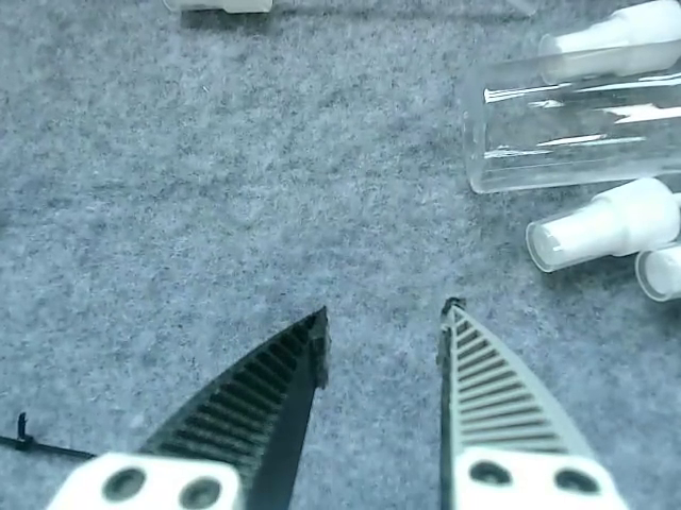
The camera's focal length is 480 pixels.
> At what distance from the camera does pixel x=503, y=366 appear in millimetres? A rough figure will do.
104
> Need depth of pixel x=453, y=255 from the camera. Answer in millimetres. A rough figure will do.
179
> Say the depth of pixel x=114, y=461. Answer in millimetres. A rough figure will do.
78
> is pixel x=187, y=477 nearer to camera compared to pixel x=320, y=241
Yes
